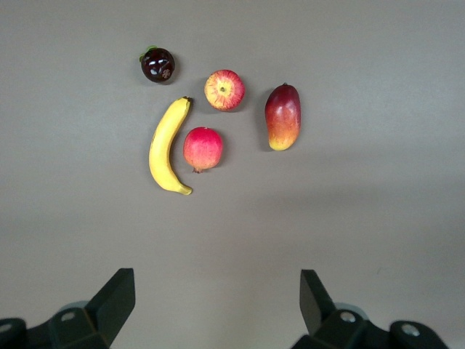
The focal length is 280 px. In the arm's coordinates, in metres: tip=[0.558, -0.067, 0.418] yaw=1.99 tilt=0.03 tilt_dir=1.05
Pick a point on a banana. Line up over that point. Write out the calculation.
Banana: at (163, 174)
Spot straight below the gripper: (225, 184)
Gap right in the image: about -0.120 m
Gap up in the image: about 0.026 m
Image right, in the arm's axes = (cos(yaw), sin(yaw)) = (cos(1.99), sin(1.99)) = (-0.407, 0.913)
Image up, in the arm's axes = (-sin(yaw), cos(yaw)) = (-0.913, -0.407)
Move = gap right * image right + gap up * image up = -0.120 * (-0.407, 0.913) + 0.026 * (-0.913, -0.407) = (0.025, -0.120) m
Goal = tip + move = (0.558, -0.067) + (0.025, -0.120) = (0.583, -0.187) m
Distance to move = sqrt(0.025^2 + (-0.120)^2) = 0.123 m
Lined up before the move (within 0.02 m)? 0.123 >= 0.02, so no
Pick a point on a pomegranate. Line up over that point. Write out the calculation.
Pomegranate: at (202, 150)
Spot straight below the gripper: (225, 184)
Gap right in the image: about -0.041 m
Gap up in the image: about 0.071 m
Image right, in the arm's axes = (cos(yaw), sin(yaw)) = (cos(1.99), sin(1.99)) = (-0.407, 0.913)
Image up, in the arm's axes = (-sin(yaw), cos(yaw)) = (-0.913, -0.407)
Move = gap right * image right + gap up * image up = -0.041 * (-0.407, 0.913) + 0.071 * (-0.913, -0.407) = (-0.048, -0.066) m
Goal = tip + move = (0.558, -0.067) + (-0.048, -0.066) = (0.510, -0.133) m
Distance to move = sqrt((-0.048)^2 + (-0.066)^2) = 0.082 m
Lined up before the move (within 0.02 m)? 0.082 >= 0.02, so no
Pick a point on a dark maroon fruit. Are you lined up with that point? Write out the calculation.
Dark maroon fruit: at (157, 61)
Spot straight below the gripper: (225, 184)
Gap right in the image: about -0.117 m
Gap up in the image: about 0.231 m
Image right, in the arm's axes = (cos(yaw), sin(yaw)) = (cos(1.99), sin(1.99)) = (-0.407, 0.913)
Image up, in the arm's axes = (-sin(yaw), cos(yaw)) = (-0.913, -0.407)
Move = gap right * image right + gap up * image up = -0.117 * (-0.407, 0.913) + 0.231 * (-0.913, -0.407) = (-0.163, -0.201) m
Goal = tip + move = (0.558, -0.067) + (-0.163, -0.201) = (0.395, -0.268) m
Distance to move = sqrt((-0.163)^2 + (-0.201)^2) = 0.259 m
Lined up (within 0.02 m)? 0.259 >= 0.02, so no
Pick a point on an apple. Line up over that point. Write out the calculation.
Apple: at (225, 89)
Spot straight below the gripper: (225, 184)
Gap right in the image: about 0.004 m
Gap up in the image: about 0.179 m
Image right, in the arm's axes = (cos(yaw), sin(yaw)) = (cos(1.99), sin(1.99)) = (-0.407, 0.913)
Image up, in the arm's axes = (-sin(yaw), cos(yaw)) = (-0.913, -0.407)
Move = gap right * image right + gap up * image up = 0.004 * (-0.407, 0.913) + 0.179 * (-0.913, -0.407) = (-0.165, -0.069) m
Goal = tip + move = (0.558, -0.067) + (-0.165, -0.069) = (0.393, -0.136) m
Distance to move = sqrt((-0.165)^2 + (-0.069)^2) = 0.179 m
Lined up before the move (within 0.02 m)? 0.179 >= 0.02, so no
